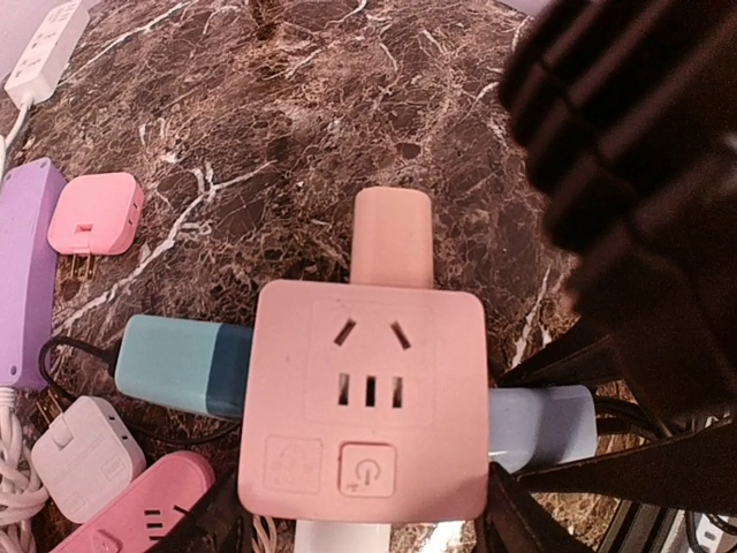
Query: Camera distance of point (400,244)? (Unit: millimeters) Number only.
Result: 122
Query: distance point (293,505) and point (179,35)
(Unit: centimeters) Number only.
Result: 40.3
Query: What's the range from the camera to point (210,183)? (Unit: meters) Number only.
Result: 0.244
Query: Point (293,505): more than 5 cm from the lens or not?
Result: yes
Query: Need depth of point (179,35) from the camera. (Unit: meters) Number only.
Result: 0.309
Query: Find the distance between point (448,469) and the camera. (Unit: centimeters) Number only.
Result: 8.2
